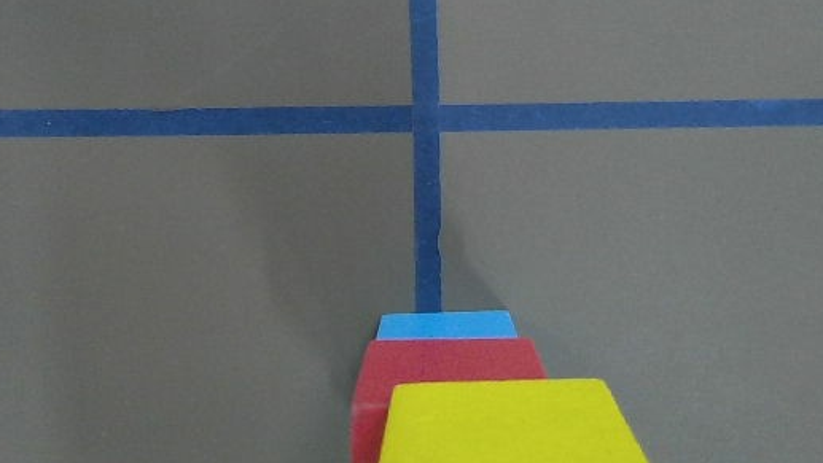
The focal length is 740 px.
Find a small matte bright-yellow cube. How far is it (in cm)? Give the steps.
Location: (551, 439)
Endpoints: (384, 440), (635, 440)
Size in the image = 635 − 384 = 251 px
Real size ≈ 5.1 cm
Distance from the camera = focal length × real size / size in the image = 740 × 5.1 / 251 = 15.0 cm
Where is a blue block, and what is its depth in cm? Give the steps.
Location: (492, 323)
Endpoints: (379, 326), (513, 324)
Size in the image = √((513 − 379)² + (326 − 324)²) = 134 px
Real size ≈ 4.8 cm
Distance from the camera = focal length × real size / size in the image = 740 × 4.8 / 134 = 26.5 cm
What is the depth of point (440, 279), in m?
0.276
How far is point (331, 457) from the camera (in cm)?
27.9
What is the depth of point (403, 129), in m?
0.272
